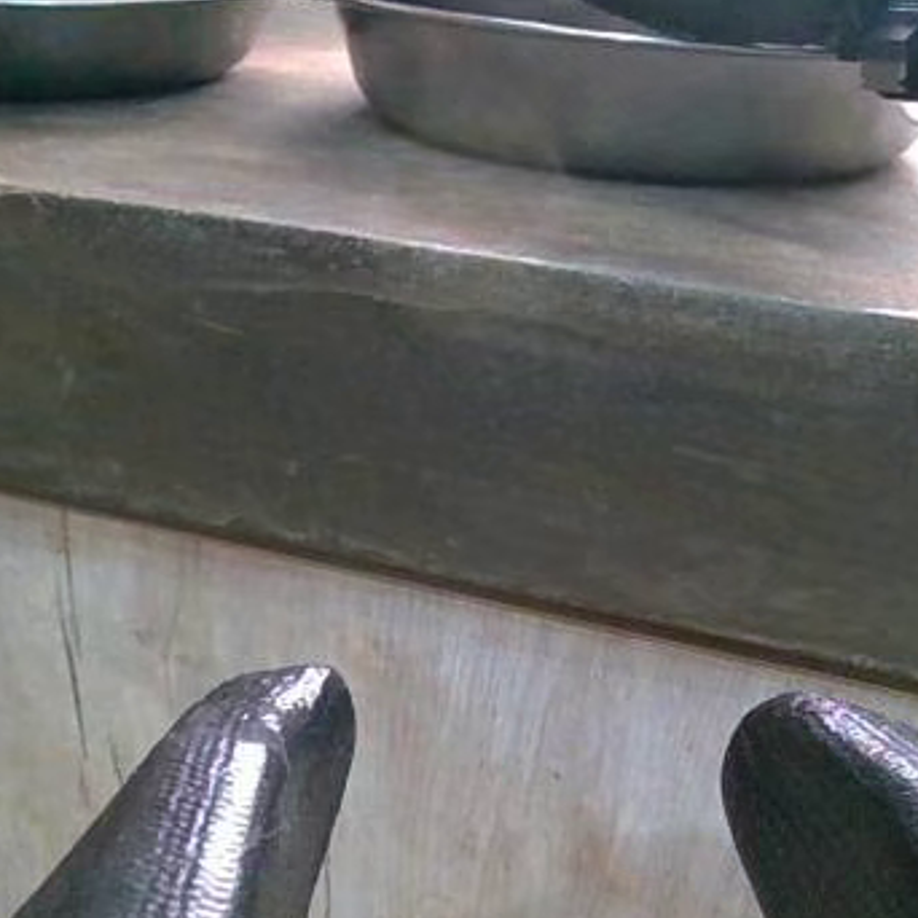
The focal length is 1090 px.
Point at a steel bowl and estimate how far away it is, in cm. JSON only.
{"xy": [610, 103], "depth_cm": 24.5}
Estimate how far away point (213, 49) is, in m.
0.33
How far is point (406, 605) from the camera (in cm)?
28.9
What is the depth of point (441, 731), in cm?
31.5
